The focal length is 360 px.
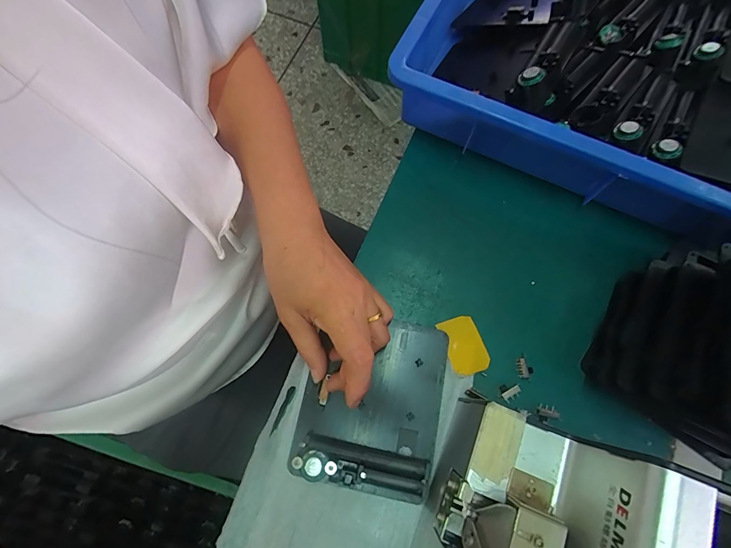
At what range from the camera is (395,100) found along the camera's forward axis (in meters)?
1.272

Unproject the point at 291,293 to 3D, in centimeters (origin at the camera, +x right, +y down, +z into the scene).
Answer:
(-5.3, 1.4, 26.0)

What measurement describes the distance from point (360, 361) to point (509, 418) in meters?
0.098

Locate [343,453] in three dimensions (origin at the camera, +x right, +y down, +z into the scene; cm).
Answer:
(-1.6, 13.7, 27.5)

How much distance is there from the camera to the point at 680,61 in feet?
1.000

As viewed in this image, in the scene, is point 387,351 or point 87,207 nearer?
point 87,207

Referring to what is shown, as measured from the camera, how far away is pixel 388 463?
10.74 inches

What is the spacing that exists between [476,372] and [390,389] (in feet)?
0.242

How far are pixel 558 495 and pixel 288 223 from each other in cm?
25.0

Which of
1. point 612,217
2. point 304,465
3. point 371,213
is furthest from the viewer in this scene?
point 371,213

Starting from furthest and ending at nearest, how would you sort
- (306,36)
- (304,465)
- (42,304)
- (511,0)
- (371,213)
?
1. (306,36)
2. (371,213)
3. (511,0)
4. (304,465)
5. (42,304)

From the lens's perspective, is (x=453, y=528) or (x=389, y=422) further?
(x=389, y=422)

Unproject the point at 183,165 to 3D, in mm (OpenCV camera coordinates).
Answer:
(-118, -70, 233)

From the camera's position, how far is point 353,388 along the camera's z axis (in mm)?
246

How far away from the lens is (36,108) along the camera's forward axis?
15.9 cm

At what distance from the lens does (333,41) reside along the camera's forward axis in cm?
126.5

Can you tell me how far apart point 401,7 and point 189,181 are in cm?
110.7

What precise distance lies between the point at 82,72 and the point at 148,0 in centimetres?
5.9

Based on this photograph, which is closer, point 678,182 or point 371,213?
point 678,182

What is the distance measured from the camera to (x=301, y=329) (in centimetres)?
27.7

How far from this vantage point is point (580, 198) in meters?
0.342

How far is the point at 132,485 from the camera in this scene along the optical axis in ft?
1.986

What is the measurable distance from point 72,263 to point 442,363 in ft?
0.844
